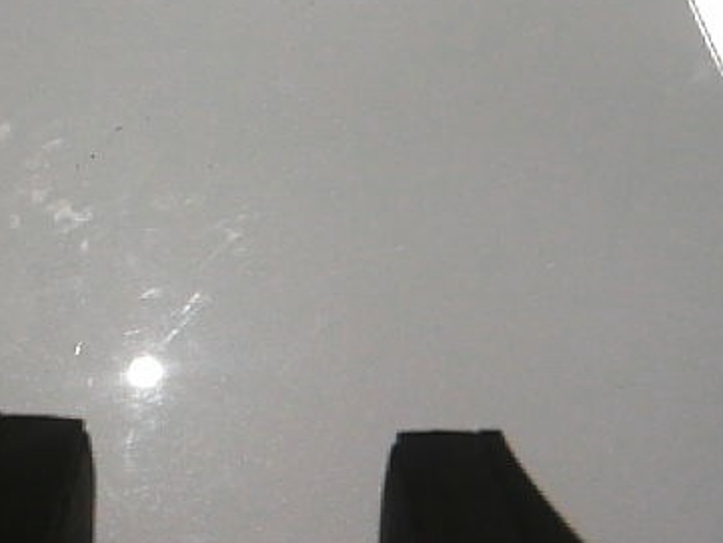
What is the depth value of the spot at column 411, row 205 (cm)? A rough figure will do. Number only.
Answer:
38
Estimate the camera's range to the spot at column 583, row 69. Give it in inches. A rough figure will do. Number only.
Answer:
17
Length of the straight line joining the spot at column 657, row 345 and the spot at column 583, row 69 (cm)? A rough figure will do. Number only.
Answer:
14
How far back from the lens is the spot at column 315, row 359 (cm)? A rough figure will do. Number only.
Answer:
33
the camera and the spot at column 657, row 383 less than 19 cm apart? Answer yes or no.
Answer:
no
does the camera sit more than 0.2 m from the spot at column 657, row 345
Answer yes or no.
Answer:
yes
